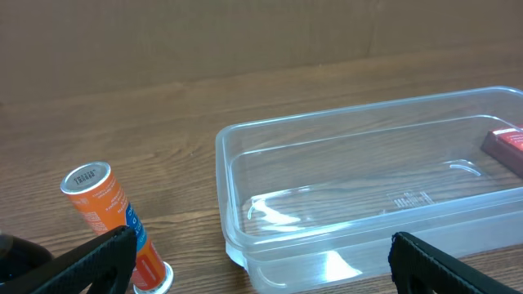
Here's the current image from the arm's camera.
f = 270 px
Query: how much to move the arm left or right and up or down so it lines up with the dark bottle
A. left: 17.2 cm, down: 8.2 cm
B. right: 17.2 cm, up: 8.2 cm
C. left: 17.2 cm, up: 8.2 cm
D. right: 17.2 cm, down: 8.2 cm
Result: A.
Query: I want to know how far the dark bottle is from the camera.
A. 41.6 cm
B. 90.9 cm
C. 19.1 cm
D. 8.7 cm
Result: C.
